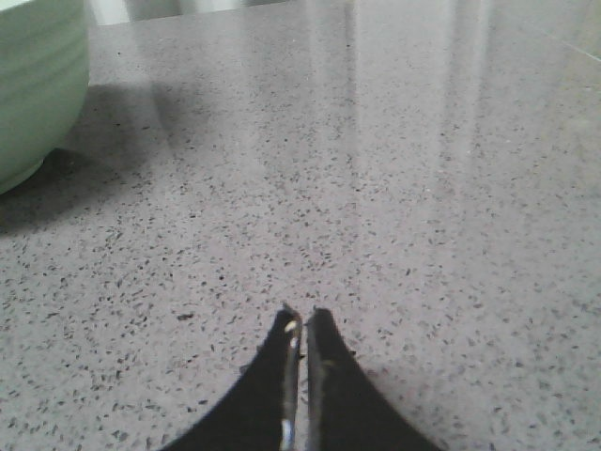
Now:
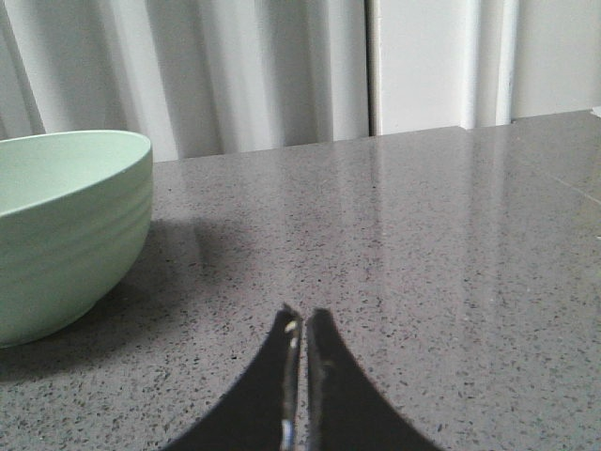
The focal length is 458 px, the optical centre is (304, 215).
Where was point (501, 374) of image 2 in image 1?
[475, 221]
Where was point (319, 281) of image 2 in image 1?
[286, 141]
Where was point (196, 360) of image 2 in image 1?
[151, 219]
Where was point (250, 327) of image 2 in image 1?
[210, 187]
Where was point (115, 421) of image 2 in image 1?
[63, 280]
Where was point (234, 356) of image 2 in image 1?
[192, 215]
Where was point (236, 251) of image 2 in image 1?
[194, 113]
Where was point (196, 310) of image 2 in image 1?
[151, 172]
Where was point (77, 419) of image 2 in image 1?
[21, 280]
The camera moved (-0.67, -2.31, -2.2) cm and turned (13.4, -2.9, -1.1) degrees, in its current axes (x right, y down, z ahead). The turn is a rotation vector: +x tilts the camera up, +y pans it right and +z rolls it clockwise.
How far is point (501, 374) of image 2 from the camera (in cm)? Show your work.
In image 1: (475, 221)
Lens distortion: small
Corrected for the turn = (475, 221) rotated by (-13.4, 2.9, 1.1) degrees = (507, 336)
Parallax in y = 336 − 374 = -38 px
Pixels from centre = 336 − 215 = 121 px
Depth = (focal length × move down − pixels from centre × move ahead) ÷ parallax = (458 × (-2.31) − 121 × (-2.2)) ÷ (-38) = (-1057.98 − (-266.2)) ÷ (-38) = -791.78 ÷ (-38) = 20.8 cm
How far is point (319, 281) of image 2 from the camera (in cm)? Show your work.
In image 1: (286, 141)
Lens distortion: small
Corrected for the turn = (286, 141) rotated by (-13.4, 2.9, 1.1) degrees = (310, 249)
Parallax in y = 249 − 281 = -32 px
Pixels from centre = 249 − 215 = 34 px
Depth = (focal length × move down − pixels from centre × move ahead) ÷ parallax = (458 × (-2.31) − 34 × (-2.2)) ÷ (-32) = (-1057.98 − (-74.8)) ÷ (-32) = -983.18 ÷ (-32) = 30.7 cm
